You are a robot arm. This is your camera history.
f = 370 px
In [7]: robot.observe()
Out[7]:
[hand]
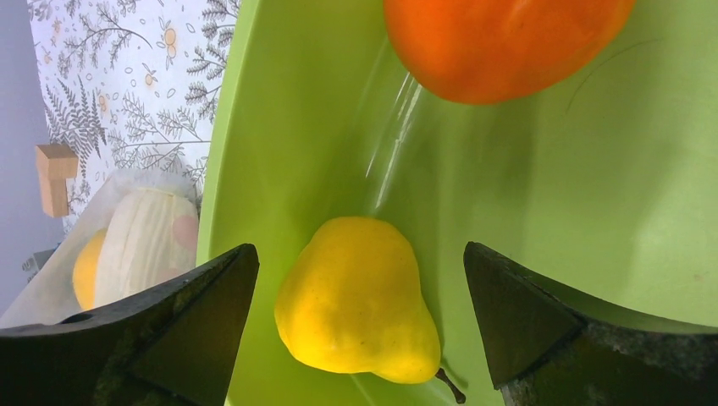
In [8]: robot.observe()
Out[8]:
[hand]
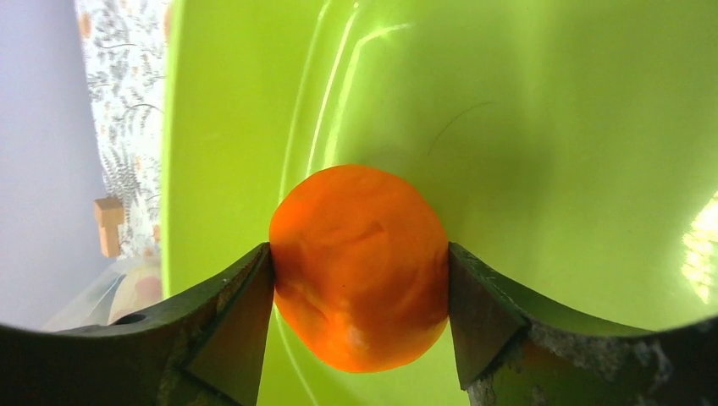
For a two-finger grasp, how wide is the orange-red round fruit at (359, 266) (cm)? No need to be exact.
That'd be about 6cm.

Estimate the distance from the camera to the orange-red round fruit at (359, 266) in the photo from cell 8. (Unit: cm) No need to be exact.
Somewhere near 12cm.

